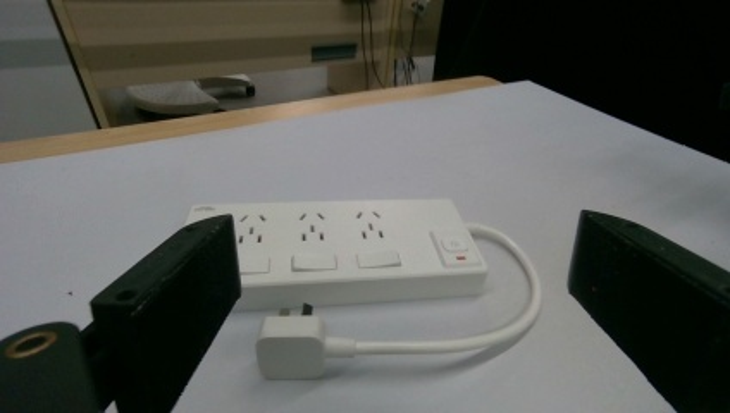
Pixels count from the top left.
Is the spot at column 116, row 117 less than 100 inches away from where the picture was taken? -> yep
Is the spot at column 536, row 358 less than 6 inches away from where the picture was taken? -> nope
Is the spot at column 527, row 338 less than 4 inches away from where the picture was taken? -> nope
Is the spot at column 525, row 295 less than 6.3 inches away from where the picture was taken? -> nope
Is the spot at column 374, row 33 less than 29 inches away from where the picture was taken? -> nope
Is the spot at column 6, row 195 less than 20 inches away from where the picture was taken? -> yep
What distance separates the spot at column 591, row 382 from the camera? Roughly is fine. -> 9 inches
